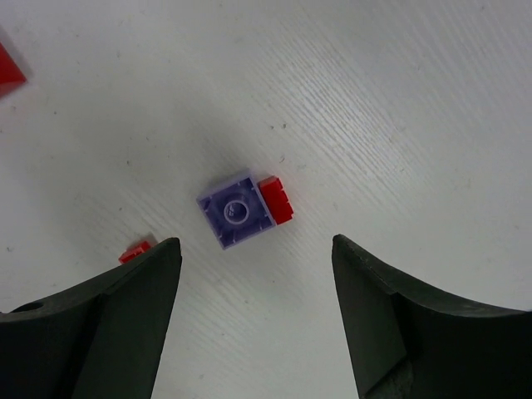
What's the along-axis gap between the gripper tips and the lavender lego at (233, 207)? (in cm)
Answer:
3.1
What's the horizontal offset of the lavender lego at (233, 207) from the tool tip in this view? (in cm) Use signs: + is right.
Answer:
-1.3
